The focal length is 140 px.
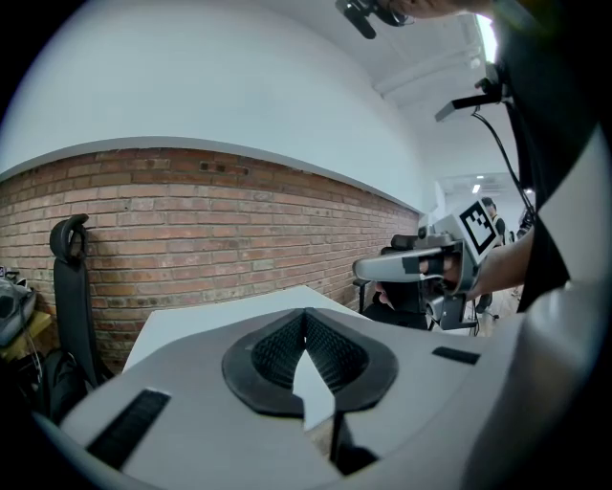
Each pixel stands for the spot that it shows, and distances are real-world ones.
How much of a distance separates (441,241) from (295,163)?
2.285 feet

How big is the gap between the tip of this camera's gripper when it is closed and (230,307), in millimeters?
613

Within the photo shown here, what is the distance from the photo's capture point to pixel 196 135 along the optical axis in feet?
1.21

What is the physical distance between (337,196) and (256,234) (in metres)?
0.62

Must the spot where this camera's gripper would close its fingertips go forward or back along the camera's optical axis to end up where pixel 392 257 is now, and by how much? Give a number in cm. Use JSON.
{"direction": "forward", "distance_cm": 2.6}

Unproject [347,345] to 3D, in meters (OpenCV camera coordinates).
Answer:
(0.022, 0.054, 0.066)

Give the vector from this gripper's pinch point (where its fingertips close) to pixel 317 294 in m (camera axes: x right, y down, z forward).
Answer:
(0.054, 0.220, 0.638)

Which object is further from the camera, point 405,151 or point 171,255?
point 405,151

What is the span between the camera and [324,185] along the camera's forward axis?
89.9cm

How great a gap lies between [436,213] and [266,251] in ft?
11.55

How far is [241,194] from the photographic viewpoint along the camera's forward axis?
61.8 cm

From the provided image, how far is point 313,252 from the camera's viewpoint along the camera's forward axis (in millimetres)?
889

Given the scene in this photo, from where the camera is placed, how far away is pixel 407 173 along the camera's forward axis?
5.039ft

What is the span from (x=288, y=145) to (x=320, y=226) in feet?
1.64

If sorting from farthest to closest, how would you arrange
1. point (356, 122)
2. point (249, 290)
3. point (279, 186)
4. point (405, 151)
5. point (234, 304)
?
point (405, 151), point (356, 122), point (279, 186), point (249, 290), point (234, 304)

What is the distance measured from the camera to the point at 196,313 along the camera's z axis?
1.564 ft

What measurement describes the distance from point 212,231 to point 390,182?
1.47m

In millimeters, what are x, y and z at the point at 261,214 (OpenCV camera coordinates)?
(-221, -141, 684)

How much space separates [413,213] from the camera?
2.15m

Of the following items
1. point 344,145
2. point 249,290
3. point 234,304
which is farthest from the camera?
point 344,145

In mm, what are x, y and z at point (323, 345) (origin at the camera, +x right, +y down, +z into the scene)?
(11, 66, 81)

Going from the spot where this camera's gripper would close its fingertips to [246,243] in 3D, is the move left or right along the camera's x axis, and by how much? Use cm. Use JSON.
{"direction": "left", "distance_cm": 29.2}

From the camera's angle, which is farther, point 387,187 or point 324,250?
point 387,187

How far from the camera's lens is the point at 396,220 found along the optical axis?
1661 mm

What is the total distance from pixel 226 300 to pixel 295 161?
746 millimetres

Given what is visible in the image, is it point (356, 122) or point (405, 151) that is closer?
point (356, 122)

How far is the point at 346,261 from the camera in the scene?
1.10 metres
